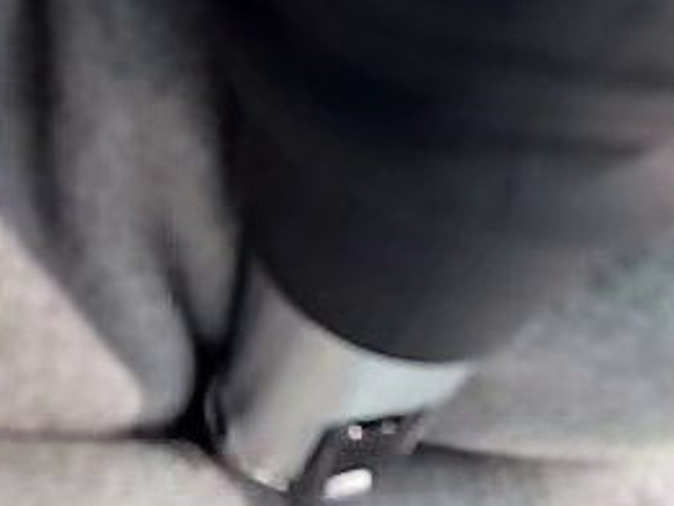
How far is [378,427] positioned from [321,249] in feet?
0.087

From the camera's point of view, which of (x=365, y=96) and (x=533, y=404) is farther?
(x=533, y=404)

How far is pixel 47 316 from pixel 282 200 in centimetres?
2.6

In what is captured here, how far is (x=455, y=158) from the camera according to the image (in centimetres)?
6.0

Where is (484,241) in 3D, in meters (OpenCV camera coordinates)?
(0.011, -0.001, 0.065)

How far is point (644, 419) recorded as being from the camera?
0.310ft

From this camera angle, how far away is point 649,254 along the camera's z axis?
84mm

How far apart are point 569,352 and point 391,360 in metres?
0.024

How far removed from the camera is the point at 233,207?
77 millimetres

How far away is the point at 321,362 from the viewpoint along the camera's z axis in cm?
7.9

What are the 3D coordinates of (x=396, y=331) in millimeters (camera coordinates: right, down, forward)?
(5, 7, 74)

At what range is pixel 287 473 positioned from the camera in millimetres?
92

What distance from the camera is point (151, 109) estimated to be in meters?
0.074

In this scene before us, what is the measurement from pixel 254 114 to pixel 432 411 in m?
0.043

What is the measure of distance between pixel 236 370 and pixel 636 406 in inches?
1.75

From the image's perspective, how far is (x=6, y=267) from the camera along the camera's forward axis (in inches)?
2.78

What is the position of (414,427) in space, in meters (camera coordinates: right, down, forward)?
(0.008, 0.019, 0.089)

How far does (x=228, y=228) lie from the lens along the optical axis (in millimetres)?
79
